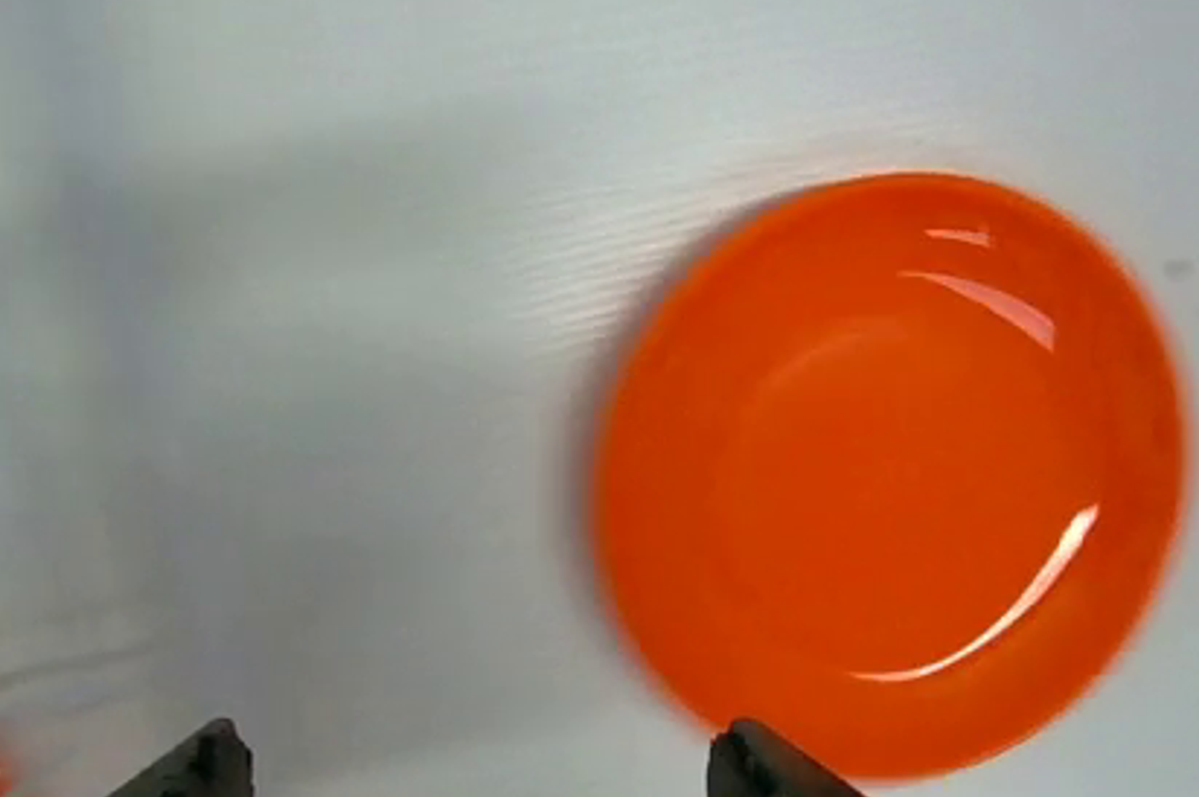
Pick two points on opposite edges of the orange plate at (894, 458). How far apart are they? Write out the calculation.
Physical span ≈ 15.4 cm
Edge pixels: (626, 367), (1159, 569)
Span in pixels = √((1159 − 626)² + (569 − 367)²) = 570 px
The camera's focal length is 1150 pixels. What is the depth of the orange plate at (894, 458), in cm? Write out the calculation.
Depth = focal length × physical span ÷ span in pixels = 1150 × 15.4 ÷ 570 = 31.1 cm
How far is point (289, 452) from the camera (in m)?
0.300
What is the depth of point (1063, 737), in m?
0.317
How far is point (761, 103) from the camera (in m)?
0.281
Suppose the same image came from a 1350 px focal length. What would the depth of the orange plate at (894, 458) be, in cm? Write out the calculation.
Depth = focal length × physical span ÷ span in pixels = 1350 × 15.4 ÷ 570 = 36.5 cm
